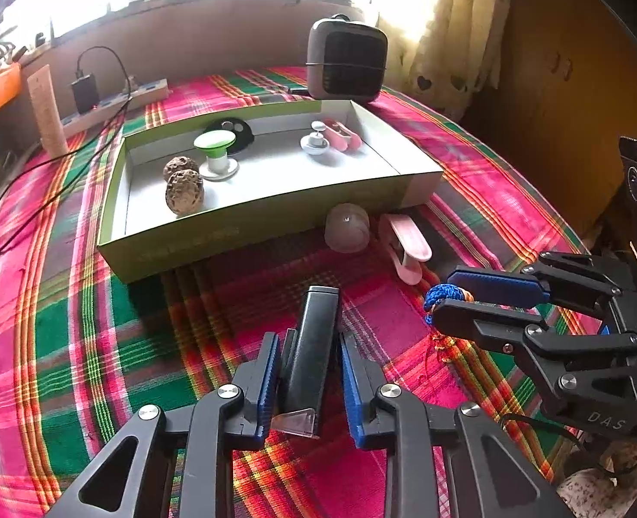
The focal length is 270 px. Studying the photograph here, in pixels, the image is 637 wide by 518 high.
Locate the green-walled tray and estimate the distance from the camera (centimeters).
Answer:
[222, 238], 14.1 centimeters

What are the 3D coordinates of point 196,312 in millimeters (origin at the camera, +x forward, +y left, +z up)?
(129, 65, -28)

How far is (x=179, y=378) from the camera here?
0.106m

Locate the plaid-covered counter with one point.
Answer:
(71,333)

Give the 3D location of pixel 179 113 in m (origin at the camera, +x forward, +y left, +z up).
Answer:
(0.283, 0.183, 0.197)

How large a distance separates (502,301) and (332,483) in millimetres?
122

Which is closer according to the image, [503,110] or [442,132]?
[442,132]

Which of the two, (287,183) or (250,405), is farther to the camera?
(287,183)

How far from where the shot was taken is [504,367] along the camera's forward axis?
12.9cm

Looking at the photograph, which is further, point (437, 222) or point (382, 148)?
point (382, 148)

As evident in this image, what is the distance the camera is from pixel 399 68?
2.129 feet

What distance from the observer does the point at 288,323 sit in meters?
0.134

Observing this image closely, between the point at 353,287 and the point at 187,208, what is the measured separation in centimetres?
11.6

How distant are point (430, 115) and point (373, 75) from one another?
0.144m

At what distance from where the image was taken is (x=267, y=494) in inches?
3.13

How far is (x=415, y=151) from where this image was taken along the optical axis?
206 millimetres

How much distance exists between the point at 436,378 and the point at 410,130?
0.319m

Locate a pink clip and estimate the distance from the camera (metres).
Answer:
(407, 251), 0.144 metres

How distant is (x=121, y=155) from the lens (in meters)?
0.165

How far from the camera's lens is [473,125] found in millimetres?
848
